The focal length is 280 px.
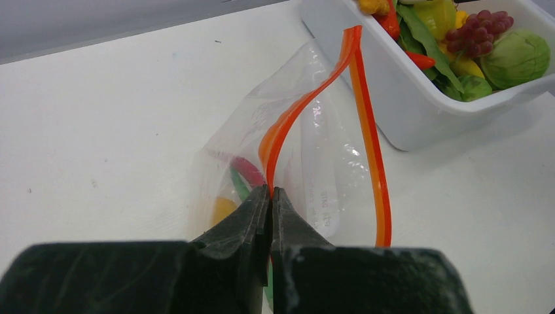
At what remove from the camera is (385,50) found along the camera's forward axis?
0.372 m

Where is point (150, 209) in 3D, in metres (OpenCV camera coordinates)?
(-0.167, 0.062, 0.363)

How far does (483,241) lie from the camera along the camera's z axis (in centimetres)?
40.1

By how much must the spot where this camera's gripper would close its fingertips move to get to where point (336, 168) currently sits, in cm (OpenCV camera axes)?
(8.8, -0.4, 27.6)

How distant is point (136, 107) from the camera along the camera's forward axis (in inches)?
17.14

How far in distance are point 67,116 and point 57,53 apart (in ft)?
0.452

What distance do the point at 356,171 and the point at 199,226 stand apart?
0.774 ft

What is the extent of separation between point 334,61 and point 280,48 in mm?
108

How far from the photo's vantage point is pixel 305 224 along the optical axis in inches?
3.77

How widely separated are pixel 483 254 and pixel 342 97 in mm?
316

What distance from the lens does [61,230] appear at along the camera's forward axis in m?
0.336

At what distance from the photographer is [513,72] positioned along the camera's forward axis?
0.430 meters

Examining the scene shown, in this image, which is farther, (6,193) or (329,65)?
(329,65)

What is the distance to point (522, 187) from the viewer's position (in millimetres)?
457

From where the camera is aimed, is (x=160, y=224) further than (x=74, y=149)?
No

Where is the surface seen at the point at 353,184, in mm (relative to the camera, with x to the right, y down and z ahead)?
(105, 36, 416)

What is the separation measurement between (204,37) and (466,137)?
0.507 metres

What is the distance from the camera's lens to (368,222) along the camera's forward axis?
0.392 meters

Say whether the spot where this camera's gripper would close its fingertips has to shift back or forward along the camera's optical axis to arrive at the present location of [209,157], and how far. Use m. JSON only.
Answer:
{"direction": "forward", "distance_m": 0.260}

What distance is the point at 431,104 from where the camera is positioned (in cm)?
33.7

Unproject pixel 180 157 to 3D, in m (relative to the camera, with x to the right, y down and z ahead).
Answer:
(-0.143, -0.004, 0.404)

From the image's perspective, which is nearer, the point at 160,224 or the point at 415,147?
the point at 160,224

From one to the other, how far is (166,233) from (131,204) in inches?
2.41

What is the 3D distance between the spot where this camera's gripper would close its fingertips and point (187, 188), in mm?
264

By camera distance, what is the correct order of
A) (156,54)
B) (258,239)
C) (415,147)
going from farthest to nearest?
1. (156,54)
2. (415,147)
3. (258,239)

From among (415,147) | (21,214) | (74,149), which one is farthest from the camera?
(415,147)

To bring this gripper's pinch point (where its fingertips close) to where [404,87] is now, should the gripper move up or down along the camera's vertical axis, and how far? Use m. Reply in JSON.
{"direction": "up", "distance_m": 0.111}
